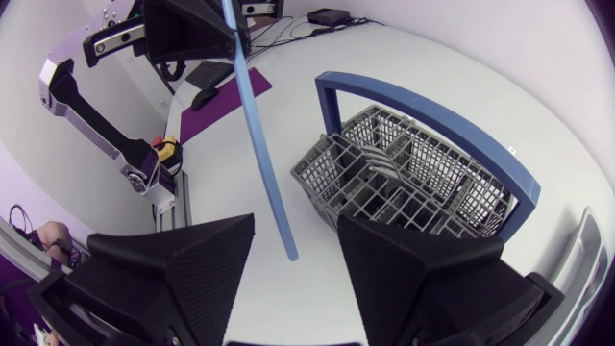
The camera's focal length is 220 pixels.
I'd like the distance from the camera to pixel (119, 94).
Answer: 162.8 cm
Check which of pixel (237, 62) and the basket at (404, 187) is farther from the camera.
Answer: the basket at (404, 187)
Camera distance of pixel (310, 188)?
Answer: 22.8 cm
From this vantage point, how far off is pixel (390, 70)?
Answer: 52.0 cm
